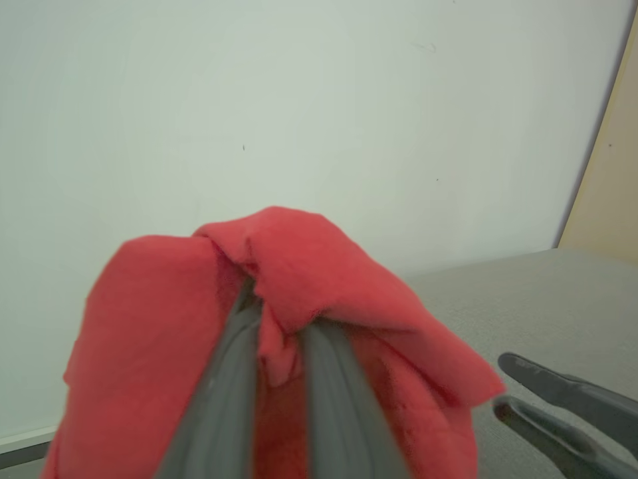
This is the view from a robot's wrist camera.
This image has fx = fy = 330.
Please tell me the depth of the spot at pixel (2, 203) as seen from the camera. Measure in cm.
39.7 cm
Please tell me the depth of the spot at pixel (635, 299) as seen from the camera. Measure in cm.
73.4 cm
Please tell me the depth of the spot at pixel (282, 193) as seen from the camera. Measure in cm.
64.4 cm
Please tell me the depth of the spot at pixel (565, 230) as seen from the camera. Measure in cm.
126.7 cm
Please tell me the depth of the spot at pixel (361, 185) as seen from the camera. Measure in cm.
74.8 cm
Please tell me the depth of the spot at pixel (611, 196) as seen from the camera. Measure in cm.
108.5 cm
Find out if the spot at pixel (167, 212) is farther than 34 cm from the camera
Yep
